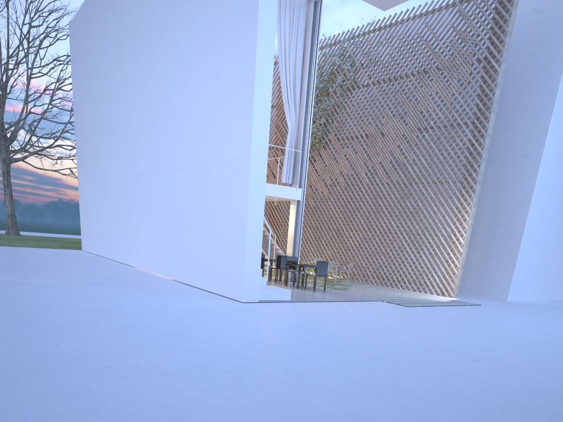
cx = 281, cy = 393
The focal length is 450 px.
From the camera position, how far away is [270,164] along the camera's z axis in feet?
32.0

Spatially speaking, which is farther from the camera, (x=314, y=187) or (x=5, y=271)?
(x=314, y=187)

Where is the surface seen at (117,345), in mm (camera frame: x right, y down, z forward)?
(-985, -286, 2723)

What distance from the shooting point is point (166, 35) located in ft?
18.1

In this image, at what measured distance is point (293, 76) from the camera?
639 centimetres

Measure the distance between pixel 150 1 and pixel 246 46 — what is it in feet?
9.01

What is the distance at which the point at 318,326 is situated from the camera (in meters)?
3.87

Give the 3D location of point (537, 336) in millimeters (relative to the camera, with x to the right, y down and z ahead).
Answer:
(2444, -542, 4319)

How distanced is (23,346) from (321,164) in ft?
25.4

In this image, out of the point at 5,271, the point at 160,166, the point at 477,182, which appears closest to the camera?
the point at 5,271

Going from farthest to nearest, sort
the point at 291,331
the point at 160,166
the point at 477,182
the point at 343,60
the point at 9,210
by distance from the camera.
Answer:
the point at 9,210 → the point at 343,60 → the point at 477,182 → the point at 160,166 → the point at 291,331

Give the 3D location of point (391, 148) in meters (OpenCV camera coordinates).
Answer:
(1.82, -4.06, 7.51)

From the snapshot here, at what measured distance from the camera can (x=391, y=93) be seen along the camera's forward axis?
7422 mm

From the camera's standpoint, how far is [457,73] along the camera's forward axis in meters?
6.52

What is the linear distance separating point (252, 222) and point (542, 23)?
18.9 ft

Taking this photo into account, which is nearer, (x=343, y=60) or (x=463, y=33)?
(x=463, y=33)

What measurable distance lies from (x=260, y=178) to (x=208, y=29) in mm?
1746

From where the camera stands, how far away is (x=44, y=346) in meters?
2.57

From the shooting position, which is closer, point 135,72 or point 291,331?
point 291,331

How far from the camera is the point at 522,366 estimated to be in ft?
10.1

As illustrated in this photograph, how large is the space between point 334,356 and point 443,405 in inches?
35.7

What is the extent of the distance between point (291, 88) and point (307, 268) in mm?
3566

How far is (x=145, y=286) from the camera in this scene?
544 centimetres
